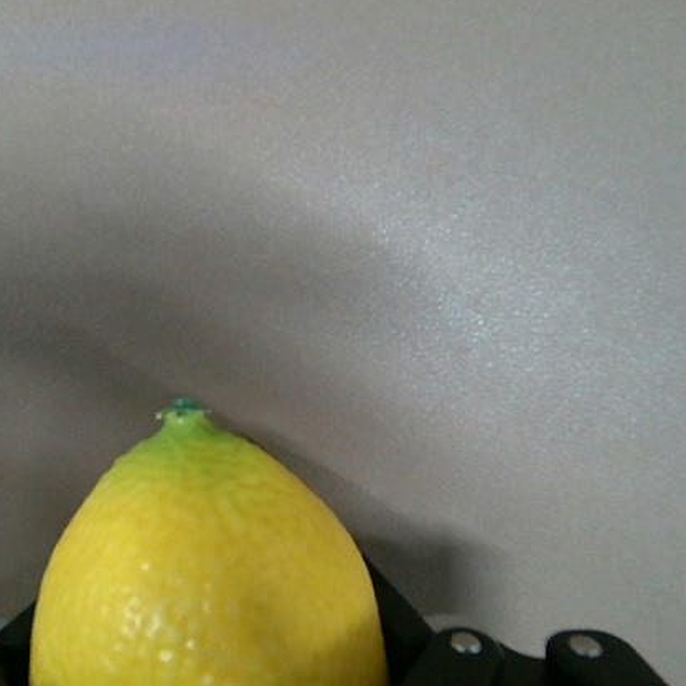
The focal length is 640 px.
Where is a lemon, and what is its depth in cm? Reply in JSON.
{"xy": [206, 601], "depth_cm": 10.0}
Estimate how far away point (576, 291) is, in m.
0.14
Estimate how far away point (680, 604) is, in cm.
14.4
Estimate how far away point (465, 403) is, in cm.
14.1
